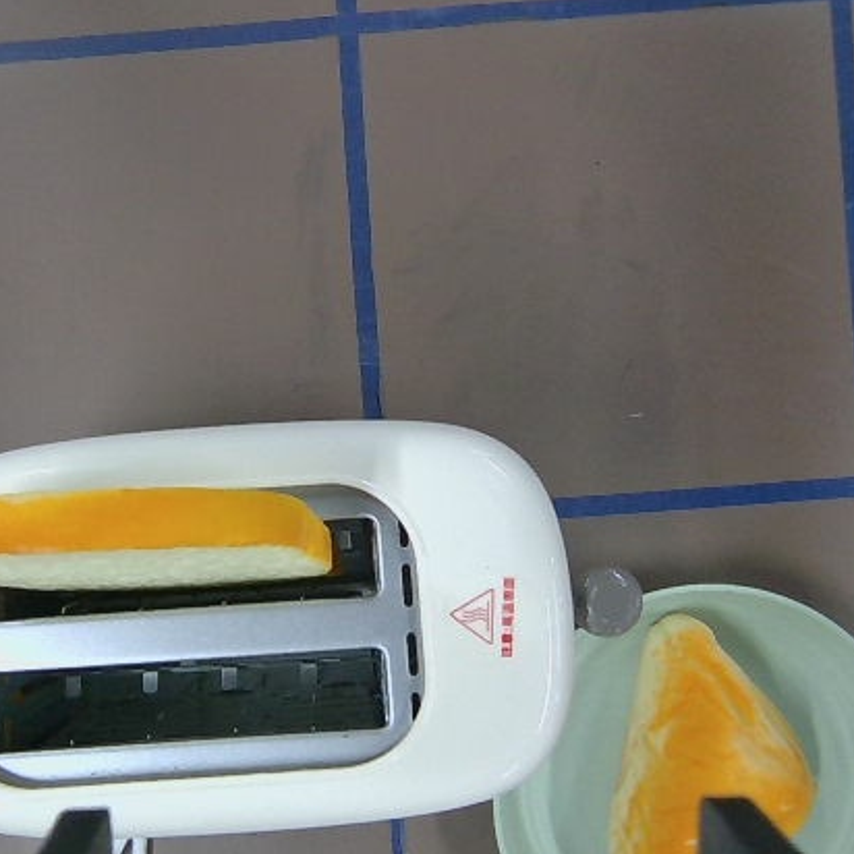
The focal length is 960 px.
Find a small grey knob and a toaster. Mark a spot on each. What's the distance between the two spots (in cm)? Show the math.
Small grey knob: at (610, 589), depth ~ 32.5 cm
Toaster: at (386, 687), depth ~ 30.7 cm
Difference across the image ~ 8.2 cm
Depth difference = 32.5 - 30.7 = 1.8 cm
Distance = sqrt(difference across the image**2 + depth difference**2) = sqrt(8.2**2 + 1.8**2) = 8.4 cm
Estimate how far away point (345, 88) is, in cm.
46.4
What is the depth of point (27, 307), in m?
0.467
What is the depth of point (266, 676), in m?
0.329
